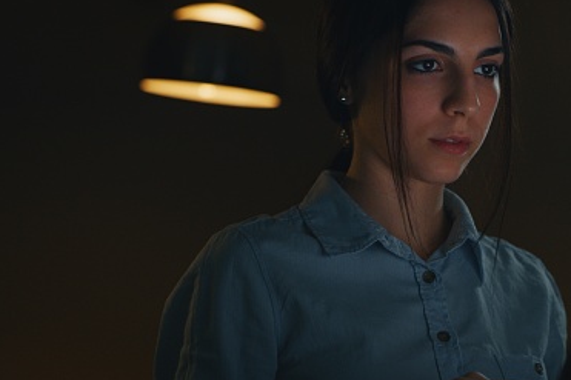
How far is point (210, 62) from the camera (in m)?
2.617
